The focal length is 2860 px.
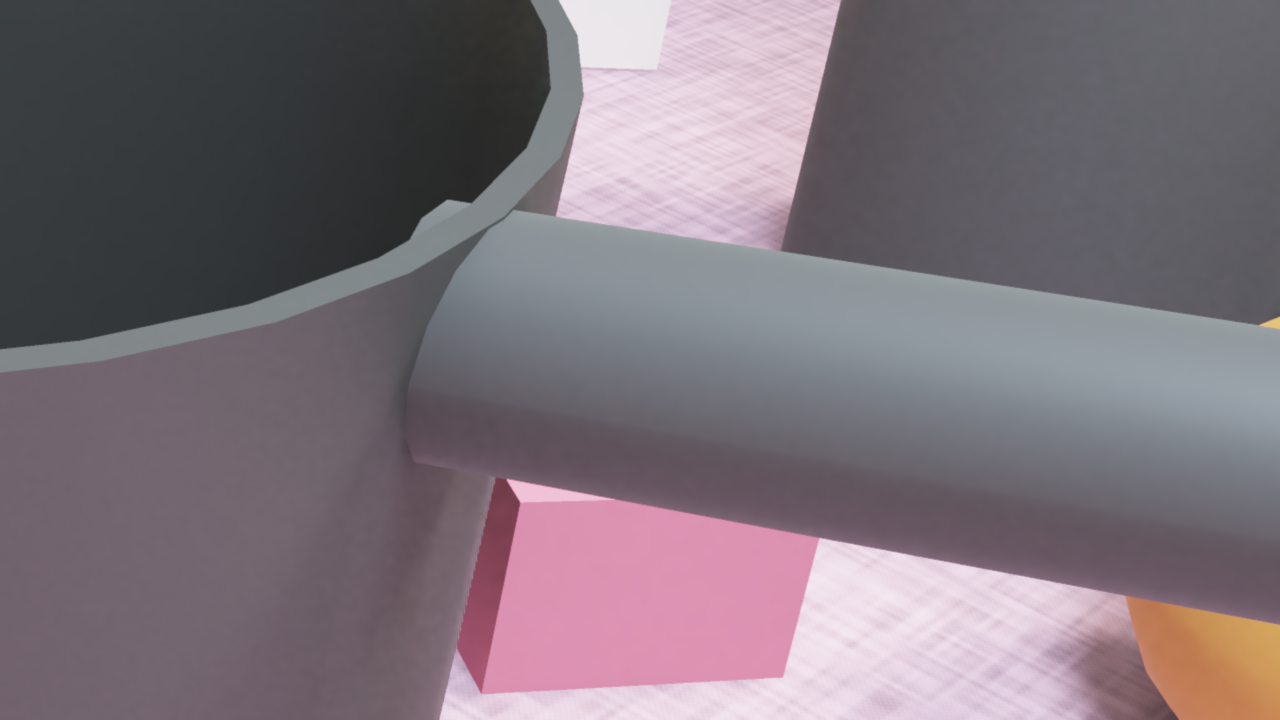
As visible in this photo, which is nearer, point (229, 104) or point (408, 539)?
point (408, 539)

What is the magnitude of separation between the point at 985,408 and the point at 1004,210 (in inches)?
7.99

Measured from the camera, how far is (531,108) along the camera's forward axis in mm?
269

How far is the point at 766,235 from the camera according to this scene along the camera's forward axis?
0.474m

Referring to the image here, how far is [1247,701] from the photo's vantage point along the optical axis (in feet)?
1.073

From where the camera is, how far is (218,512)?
8.29 inches

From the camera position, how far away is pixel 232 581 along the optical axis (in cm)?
21.6

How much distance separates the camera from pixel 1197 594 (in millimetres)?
209

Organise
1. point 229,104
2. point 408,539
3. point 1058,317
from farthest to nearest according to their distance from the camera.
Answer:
point 229,104 → point 408,539 → point 1058,317

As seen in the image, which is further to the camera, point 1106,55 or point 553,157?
point 1106,55

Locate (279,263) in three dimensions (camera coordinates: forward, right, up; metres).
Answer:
(0.327, -0.041, 0.011)

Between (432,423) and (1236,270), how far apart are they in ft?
0.692

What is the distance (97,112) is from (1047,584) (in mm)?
143

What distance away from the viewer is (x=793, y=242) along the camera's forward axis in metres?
0.447

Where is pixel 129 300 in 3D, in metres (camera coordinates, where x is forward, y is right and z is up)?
(0.344, -0.061, 0.007)

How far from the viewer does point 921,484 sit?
21.1 cm

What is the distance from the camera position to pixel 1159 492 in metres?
0.205

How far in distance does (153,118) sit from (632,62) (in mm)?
202

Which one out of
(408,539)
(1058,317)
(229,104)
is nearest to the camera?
(1058,317)

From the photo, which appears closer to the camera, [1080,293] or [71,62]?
[71,62]

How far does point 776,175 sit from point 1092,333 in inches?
11.36

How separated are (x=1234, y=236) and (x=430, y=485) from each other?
0.656 feet

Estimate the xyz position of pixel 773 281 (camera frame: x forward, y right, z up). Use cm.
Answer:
(21.9, 1.0, 0.6)
